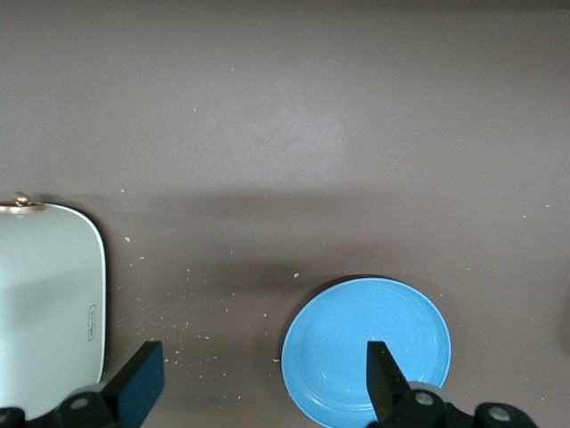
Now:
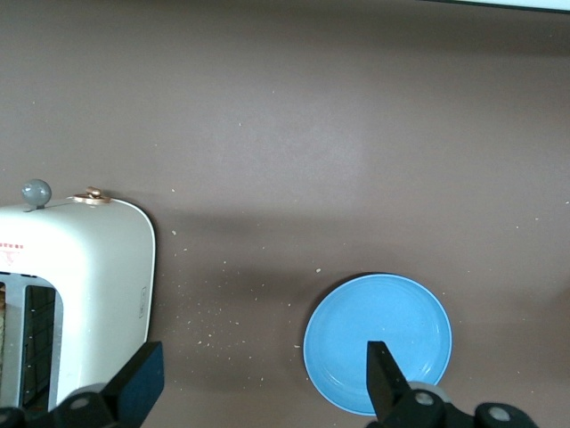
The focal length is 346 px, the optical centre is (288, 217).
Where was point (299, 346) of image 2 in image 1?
[278, 360]
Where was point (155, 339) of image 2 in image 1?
[116, 359]
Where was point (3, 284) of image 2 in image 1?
out of view
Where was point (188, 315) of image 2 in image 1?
[151, 331]
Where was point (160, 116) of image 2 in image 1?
[100, 103]
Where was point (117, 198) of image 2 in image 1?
[55, 203]
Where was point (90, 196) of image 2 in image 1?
[17, 204]
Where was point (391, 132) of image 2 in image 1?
[374, 111]
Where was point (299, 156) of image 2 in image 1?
[267, 144]
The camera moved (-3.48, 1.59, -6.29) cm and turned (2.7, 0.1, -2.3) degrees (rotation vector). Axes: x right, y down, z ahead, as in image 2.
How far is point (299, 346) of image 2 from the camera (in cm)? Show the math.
Same point in image 1: (278, 360)
Lens distortion: small
With the camera's turn undone = (278, 360) rotated by (-2.7, -0.1, 2.3) degrees = (271, 379)
Disparity in y = 379 − 346 = 33 px
Pixels from centre = 379 − 217 = 162 px
Depth = (focal length × move down − pixels from centre × move ahead) / disparity = (346 × 1.59 − 162 × (-6.29)) / 33 = (550.14 − (-1018.98)) / 33 = 1569.12 / 33 = 47.5 cm
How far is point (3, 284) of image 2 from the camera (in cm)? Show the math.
Same point in image 1: out of view, so can't triangulate
Depth ≈ 30.8 cm
